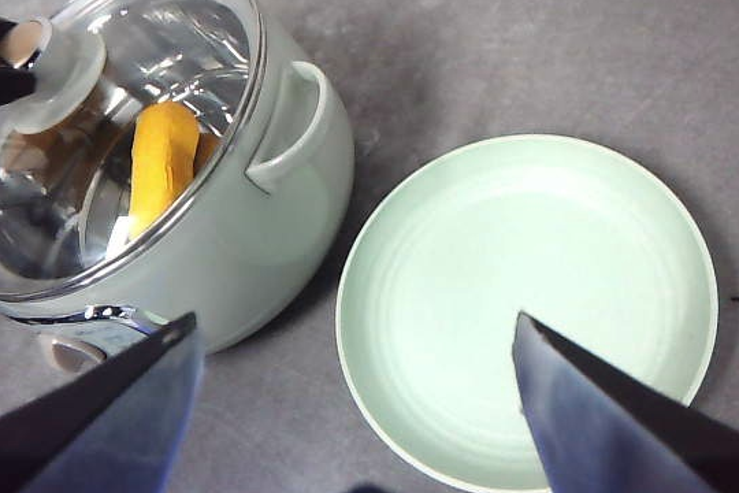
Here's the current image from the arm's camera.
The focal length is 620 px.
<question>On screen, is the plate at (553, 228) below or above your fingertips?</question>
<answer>In the photo, the plate at (553, 228) is above the fingertips.</answer>
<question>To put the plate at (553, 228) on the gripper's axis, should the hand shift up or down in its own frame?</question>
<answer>Move down.</answer>
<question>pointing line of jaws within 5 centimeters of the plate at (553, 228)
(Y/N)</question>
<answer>N.</answer>
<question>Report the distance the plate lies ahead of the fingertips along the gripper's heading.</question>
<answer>21.4 centimeters ahead.</answer>
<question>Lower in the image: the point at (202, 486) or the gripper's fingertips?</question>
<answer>In the image, the point at (202, 486) appears lower than the gripper's fingertips.</answer>
